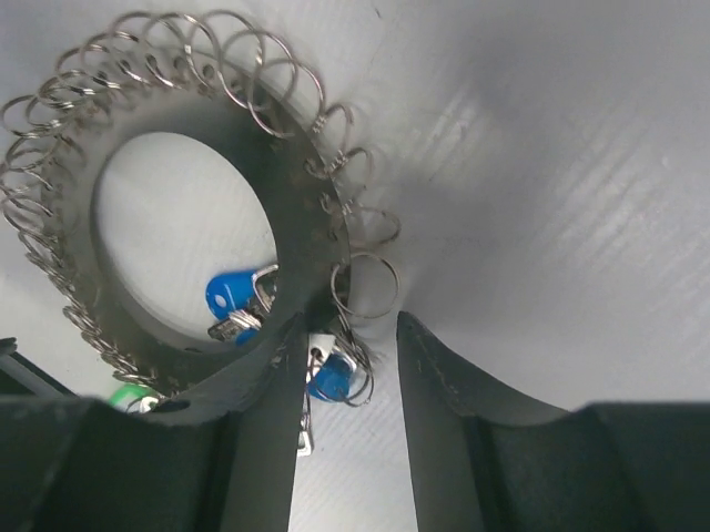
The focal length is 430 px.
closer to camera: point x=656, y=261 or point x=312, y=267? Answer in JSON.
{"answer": "point x=656, y=261"}
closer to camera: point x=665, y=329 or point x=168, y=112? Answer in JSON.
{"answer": "point x=665, y=329"}
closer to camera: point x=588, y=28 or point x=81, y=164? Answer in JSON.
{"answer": "point x=588, y=28"}
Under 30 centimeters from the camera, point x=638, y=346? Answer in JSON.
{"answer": true}
